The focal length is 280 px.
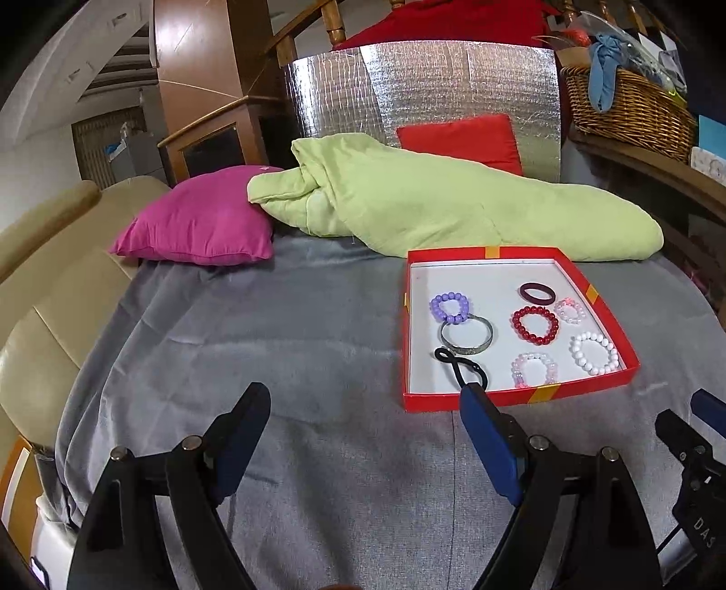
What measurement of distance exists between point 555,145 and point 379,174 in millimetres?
818

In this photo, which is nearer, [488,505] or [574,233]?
[488,505]

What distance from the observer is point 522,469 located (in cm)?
6.0

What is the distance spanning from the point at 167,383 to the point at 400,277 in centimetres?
40.3

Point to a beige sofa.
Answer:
[41,291]

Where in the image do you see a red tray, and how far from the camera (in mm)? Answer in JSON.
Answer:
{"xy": [435, 401], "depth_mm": 234}

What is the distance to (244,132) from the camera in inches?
28.37

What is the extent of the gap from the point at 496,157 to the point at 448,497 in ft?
3.09

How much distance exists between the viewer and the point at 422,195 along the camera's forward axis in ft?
1.39

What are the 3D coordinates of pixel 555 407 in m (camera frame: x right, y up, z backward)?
(0.187, -0.093, -0.211)

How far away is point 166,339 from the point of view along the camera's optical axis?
429 mm

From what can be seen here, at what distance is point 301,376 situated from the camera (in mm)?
308

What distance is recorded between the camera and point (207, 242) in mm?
490

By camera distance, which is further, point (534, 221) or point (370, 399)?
point (534, 221)

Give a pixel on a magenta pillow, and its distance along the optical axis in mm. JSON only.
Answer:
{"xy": [200, 223], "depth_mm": 486}

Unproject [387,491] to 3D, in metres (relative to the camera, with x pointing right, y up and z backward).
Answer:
(0.020, -0.146, -0.192)

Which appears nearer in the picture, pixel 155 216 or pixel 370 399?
pixel 370 399

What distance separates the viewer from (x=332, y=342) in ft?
1.13

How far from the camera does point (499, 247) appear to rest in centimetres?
40.3

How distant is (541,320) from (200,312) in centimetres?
56.2
